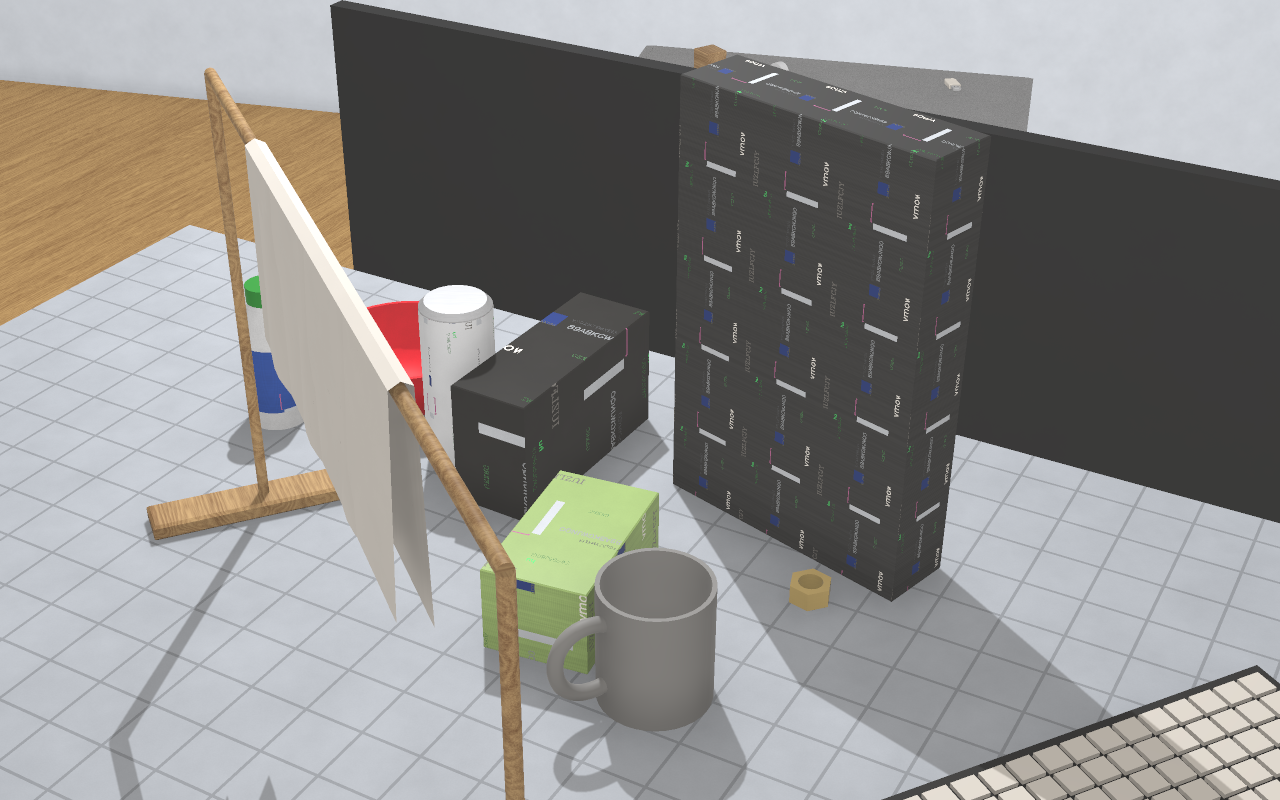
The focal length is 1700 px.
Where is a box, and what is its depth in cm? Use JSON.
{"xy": [823, 314], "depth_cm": 106.6}
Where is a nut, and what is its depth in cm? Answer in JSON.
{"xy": [810, 589], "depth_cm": 110.8}
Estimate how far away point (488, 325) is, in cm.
119.5
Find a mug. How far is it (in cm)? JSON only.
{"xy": [647, 652], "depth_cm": 97.9}
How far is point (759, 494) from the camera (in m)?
1.173
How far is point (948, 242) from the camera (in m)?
1.001
